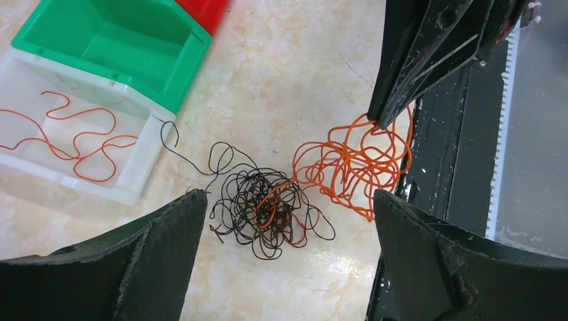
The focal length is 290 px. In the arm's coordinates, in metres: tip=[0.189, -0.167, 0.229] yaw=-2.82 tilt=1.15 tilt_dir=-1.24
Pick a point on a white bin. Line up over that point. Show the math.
White bin: at (32, 75)
Where the gripper would land: (291, 224)
Gap right in the picture ≈ -0.304 m
Gap up in the picture ≈ 0.164 m
Picture right, in the arm's axes = (cos(yaw), sin(yaw)) = (cos(-2.82), sin(-2.82)) = (-0.949, -0.316)
Picture up, in the arm's axes = (-sin(yaw), cos(yaw)) = (0.316, -0.949)
Move = gap right × picture right + gap up × picture up = -0.304 × (-0.949, -0.316) + 0.164 × (0.316, -0.949) = (0.340, -0.060) m
New position = tip + move = (0.189, -0.167) + (0.340, -0.060) = (0.529, -0.227) m
Length of the move = √(0.340² + (-0.060)²) = 0.345 m
Lined up before moving (within 0.02 m)? 0.345 ≥ 0.02, so no
